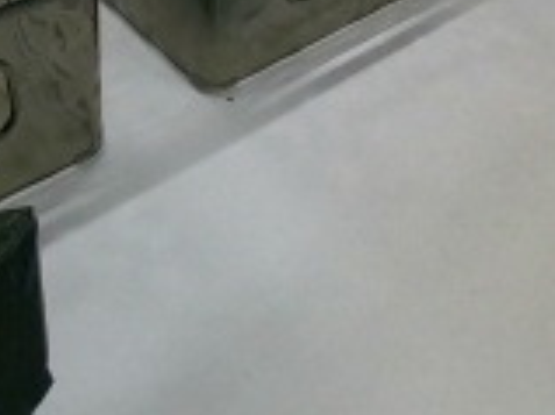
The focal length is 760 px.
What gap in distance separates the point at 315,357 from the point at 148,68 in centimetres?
13.8

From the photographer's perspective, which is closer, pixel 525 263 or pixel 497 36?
pixel 525 263

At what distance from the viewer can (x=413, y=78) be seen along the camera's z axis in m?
0.319

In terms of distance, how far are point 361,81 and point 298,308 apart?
0.371 ft

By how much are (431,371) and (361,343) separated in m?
0.023

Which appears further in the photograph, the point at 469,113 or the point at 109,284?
the point at 469,113

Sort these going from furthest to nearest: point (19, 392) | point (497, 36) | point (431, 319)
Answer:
point (497, 36), point (431, 319), point (19, 392)

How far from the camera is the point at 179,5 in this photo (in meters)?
0.277

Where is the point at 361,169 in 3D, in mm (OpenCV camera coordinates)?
(31, -14, 284)

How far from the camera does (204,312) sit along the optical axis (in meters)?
0.238

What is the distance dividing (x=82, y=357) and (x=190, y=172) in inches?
3.10

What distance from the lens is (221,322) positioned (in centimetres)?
23.7

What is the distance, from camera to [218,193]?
268mm

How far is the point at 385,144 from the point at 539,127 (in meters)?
0.068

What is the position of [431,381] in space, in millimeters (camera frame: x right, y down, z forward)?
(47, 53, 233)

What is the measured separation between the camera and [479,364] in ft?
0.786

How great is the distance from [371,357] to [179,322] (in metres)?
0.060

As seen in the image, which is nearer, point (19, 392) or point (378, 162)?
point (19, 392)

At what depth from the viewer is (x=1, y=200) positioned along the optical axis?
0.828 feet

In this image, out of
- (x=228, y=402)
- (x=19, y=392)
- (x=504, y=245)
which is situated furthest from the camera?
(x=504, y=245)

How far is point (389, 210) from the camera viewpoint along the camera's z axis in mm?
273

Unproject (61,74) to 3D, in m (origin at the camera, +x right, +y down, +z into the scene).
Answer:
(-0.066, -0.041, 0.230)

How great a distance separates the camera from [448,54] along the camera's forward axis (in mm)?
331
